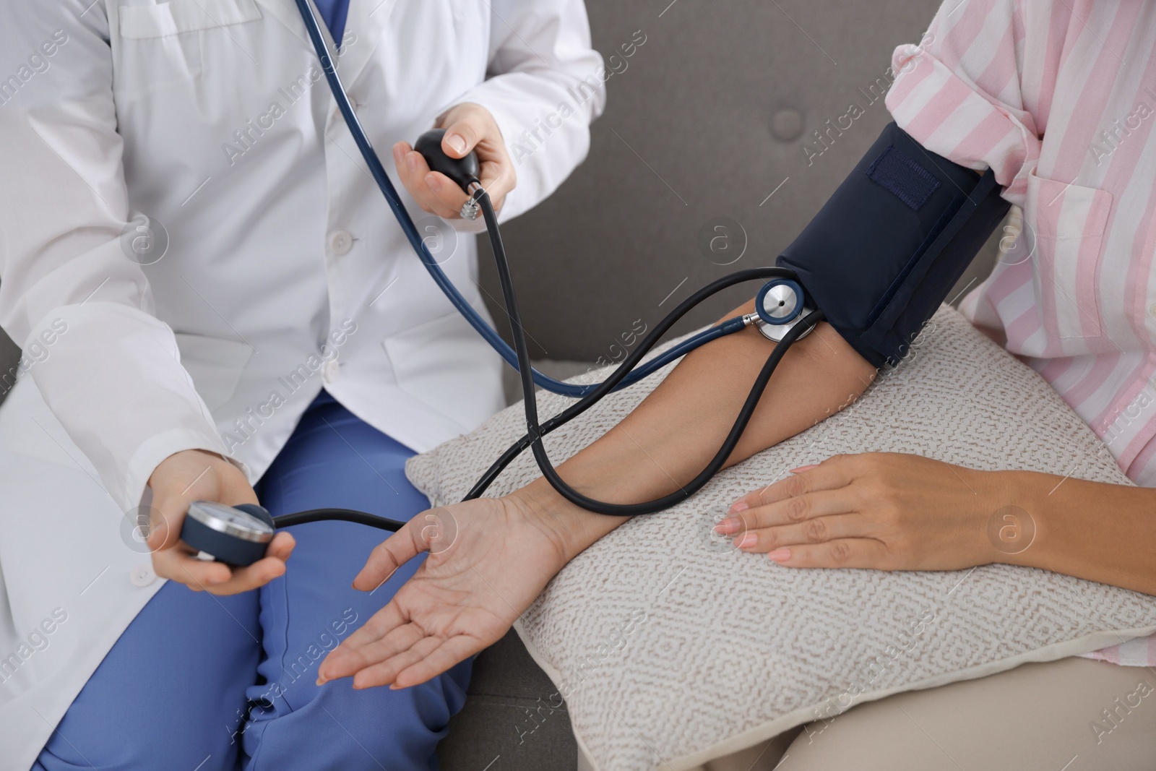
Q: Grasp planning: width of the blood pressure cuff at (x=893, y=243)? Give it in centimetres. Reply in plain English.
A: 13.5 centimeters or so.
